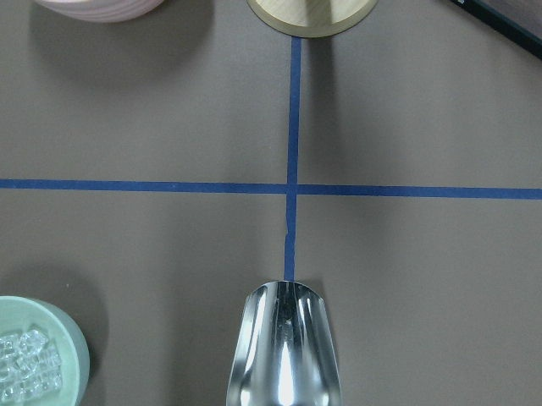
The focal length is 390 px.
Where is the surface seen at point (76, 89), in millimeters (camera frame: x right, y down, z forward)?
(-206, -119, 413)

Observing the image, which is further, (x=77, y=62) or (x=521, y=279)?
(x=77, y=62)

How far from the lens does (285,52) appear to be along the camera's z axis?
40.1 centimetres

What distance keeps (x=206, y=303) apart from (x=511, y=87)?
1.199 ft

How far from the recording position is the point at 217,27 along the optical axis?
0.41 m

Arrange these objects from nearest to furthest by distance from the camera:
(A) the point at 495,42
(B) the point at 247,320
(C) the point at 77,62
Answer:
(B) the point at 247,320 < (A) the point at 495,42 < (C) the point at 77,62

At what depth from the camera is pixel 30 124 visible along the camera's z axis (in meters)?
0.41

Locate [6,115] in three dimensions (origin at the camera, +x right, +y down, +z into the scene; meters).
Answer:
(-0.283, -0.092, 0.416)

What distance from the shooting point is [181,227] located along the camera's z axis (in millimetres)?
391

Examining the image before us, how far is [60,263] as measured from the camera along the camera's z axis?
396 millimetres

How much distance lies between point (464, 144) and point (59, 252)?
0.42 meters

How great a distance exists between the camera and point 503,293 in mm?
363

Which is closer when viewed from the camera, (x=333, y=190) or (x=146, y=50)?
(x=333, y=190)

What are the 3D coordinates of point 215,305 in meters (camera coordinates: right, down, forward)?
(-0.055, 0.101, 0.381)

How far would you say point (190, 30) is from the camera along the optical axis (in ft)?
1.35

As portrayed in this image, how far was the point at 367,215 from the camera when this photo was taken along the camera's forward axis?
37.9cm

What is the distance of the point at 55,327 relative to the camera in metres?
0.38

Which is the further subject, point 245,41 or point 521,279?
point 245,41

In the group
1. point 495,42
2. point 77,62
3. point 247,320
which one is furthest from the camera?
point 77,62

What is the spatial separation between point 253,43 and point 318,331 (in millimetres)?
292

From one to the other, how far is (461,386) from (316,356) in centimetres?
13.8

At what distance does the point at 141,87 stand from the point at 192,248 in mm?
176

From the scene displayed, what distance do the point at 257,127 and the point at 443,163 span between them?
18.6cm
